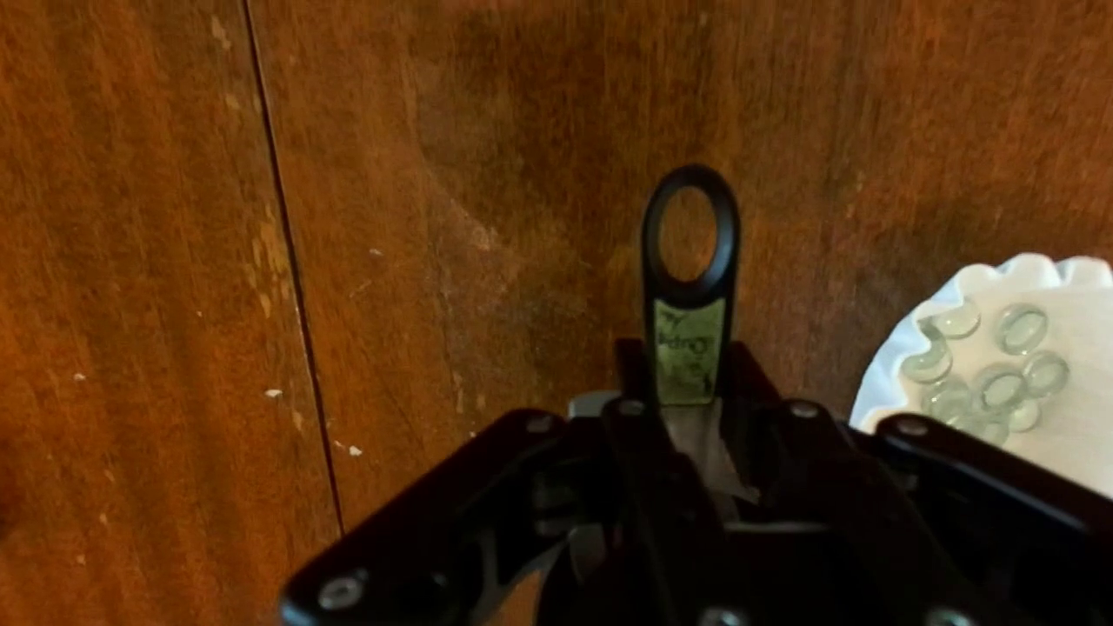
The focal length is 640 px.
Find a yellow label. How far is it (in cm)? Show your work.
Position in the image: (689, 329)
Opposite edges: (656, 352), (719, 351)
Apparent size = sqrt((719 - 656)**2 + (352 - 351)**2) = 63 px
True size ~ 1.6 cm
Distance = focal length * true size / apparent size = 640 * 1.6 / 63 = 16.3 cm
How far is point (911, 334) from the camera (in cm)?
20.9
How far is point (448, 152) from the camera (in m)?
0.224
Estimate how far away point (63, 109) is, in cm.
21.1
